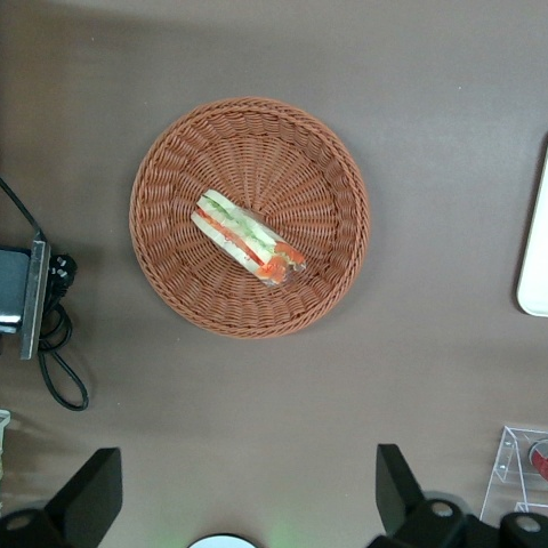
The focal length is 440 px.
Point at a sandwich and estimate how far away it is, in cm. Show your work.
Pixel: (247, 236)
Edges: (197, 201), (288, 274)
Span in the image = sqrt((288 - 197)^2 + (274 - 201)^2) = 117 px
True span: about 14.6 cm
Distance = focal length * true span / span in the image = 440 * 14.6 / 117 = 54.9 cm
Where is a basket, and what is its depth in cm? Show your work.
Pixel: (171, 193)
Edges: (129, 218), (369, 218)
Span in the image = 369 - 129 = 240 px
True span: about 29.8 cm
Distance = focal length * true span / span in the image = 440 * 29.8 / 240 = 54.6 cm
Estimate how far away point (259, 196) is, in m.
0.575
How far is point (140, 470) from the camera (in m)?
0.662
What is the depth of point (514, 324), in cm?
63.0
